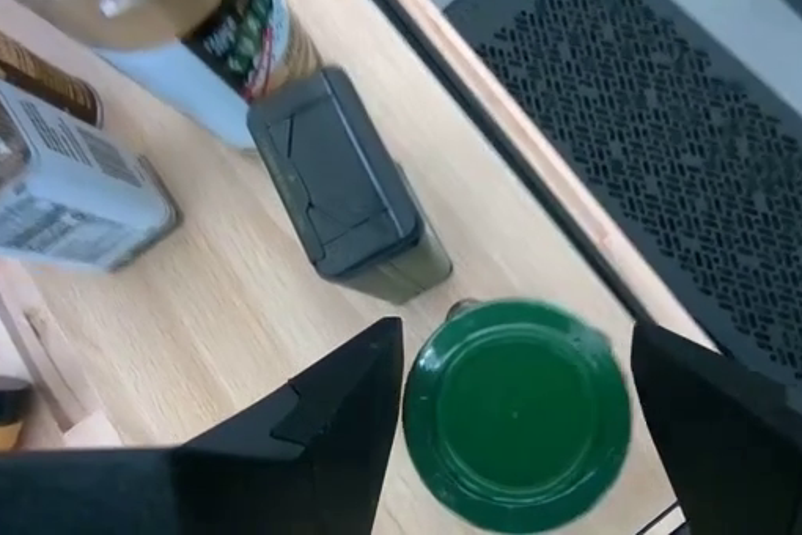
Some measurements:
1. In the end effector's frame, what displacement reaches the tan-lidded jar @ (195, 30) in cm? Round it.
left: 9 centimeters, then up: 6 centimeters, then forward: 6 centimeters
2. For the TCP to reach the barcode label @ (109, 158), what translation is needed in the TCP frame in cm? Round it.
left: 15 centimeters, then up: 2 centimeters, then forward: 10 centimeters
